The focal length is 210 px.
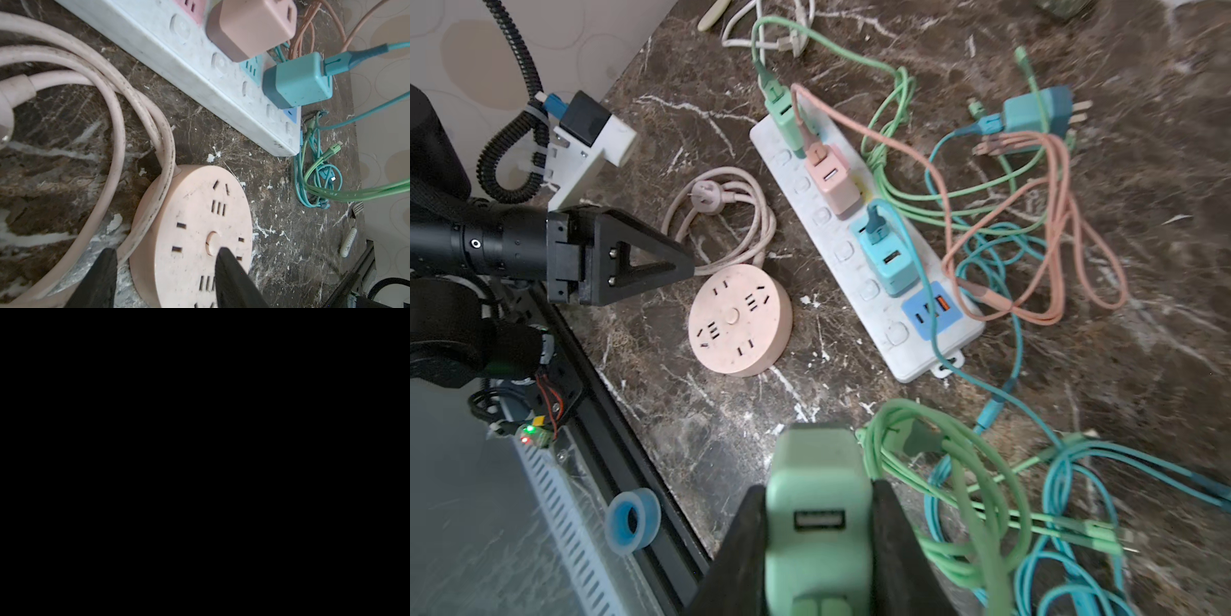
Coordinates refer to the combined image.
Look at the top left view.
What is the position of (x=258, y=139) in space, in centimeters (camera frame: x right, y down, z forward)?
(5.5, -1.5, 23.9)

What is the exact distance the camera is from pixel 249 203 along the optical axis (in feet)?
0.80

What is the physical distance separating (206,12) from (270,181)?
7.69 inches

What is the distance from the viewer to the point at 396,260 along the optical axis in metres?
0.68

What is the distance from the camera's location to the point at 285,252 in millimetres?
300

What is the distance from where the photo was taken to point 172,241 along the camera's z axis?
0.415ft

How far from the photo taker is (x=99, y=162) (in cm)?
12.0

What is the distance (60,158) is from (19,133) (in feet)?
0.07

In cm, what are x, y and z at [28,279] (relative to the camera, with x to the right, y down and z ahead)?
(-8.6, 5.8, 9.2)

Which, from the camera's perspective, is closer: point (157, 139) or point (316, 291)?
point (157, 139)

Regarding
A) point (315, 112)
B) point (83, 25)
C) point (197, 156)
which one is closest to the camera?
point (83, 25)

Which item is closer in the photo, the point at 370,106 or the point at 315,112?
the point at 315,112

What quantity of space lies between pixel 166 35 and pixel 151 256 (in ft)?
0.40

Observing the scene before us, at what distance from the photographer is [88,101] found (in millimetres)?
116

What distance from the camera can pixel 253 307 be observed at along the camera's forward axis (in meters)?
0.07

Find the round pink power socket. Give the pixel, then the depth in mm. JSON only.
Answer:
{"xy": [192, 210], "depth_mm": 139}

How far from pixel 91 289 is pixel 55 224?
0.06 metres

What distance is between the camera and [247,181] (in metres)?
0.24
